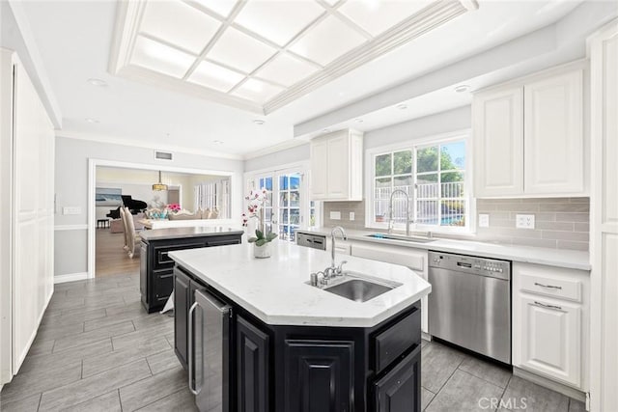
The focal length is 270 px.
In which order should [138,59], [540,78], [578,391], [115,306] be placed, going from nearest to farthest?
1. [578,391]
2. [540,78]
3. [138,59]
4. [115,306]

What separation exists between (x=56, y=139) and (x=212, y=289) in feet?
15.9

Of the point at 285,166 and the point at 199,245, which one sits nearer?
the point at 199,245

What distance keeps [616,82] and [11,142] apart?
364 centimetres

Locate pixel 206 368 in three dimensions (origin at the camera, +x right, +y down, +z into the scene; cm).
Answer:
(-55, 87, 143)

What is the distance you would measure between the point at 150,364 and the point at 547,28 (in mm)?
3830

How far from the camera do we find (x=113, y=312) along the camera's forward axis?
313 cm

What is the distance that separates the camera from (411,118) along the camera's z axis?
10.5 feet

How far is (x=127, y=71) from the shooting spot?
2588mm

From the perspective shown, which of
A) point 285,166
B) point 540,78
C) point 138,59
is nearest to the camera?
point 540,78

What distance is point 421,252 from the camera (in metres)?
2.50

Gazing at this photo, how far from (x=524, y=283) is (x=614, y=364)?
22.1 inches

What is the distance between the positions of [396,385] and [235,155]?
20.4 ft

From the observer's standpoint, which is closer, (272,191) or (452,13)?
(452,13)

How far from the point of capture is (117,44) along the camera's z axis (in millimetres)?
2094

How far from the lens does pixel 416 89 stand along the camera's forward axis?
8.46ft

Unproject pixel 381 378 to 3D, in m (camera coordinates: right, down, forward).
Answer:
(0.28, 0.66, 1.01)

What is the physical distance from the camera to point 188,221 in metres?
6.87

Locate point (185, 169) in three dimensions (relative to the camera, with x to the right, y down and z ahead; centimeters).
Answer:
(-268, -80, 579)

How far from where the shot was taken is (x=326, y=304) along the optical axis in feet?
3.50

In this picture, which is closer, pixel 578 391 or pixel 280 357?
pixel 280 357

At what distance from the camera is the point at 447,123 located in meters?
2.96

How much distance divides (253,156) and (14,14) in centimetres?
474
